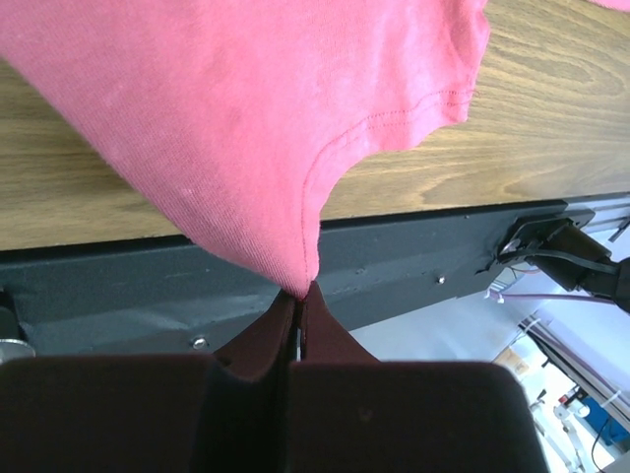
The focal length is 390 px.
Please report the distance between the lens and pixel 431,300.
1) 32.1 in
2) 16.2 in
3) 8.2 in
2

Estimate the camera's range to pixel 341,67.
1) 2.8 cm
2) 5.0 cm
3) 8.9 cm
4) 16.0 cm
4

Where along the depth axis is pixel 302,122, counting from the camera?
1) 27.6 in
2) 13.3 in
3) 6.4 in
3

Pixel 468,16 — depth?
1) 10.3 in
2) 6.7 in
2

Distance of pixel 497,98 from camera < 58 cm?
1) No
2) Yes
2

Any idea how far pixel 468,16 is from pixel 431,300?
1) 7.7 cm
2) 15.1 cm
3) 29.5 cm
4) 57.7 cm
3

